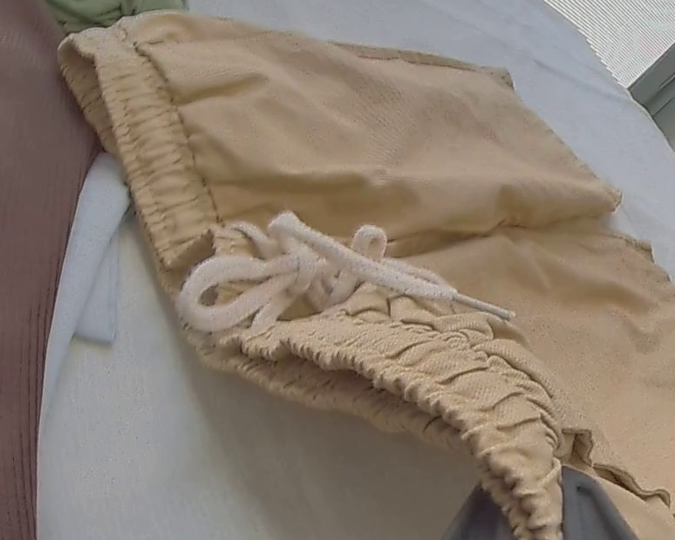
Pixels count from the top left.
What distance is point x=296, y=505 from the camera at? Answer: 16.6 cm.
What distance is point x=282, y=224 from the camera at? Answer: 16.5 cm.
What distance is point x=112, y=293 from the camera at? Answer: 18.3 cm.
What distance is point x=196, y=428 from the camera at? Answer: 17.0 cm.
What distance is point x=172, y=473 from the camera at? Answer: 15.7 cm.
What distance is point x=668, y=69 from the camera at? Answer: 152.8 cm.
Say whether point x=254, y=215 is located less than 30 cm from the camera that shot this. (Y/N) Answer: Y.
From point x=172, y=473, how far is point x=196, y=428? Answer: 1.8 cm.
